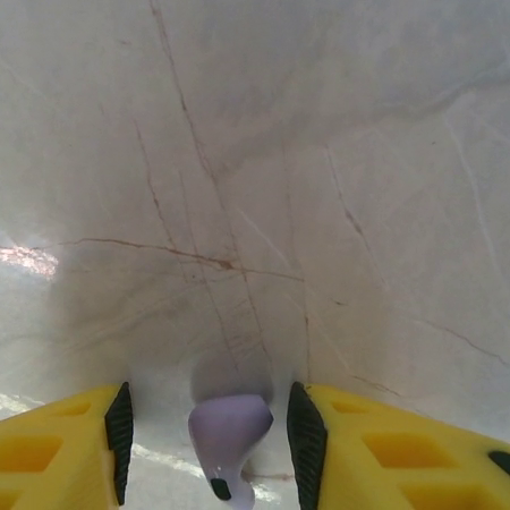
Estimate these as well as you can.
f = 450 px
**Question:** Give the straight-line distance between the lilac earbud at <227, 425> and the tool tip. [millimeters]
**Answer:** It measures 7 millimeters.

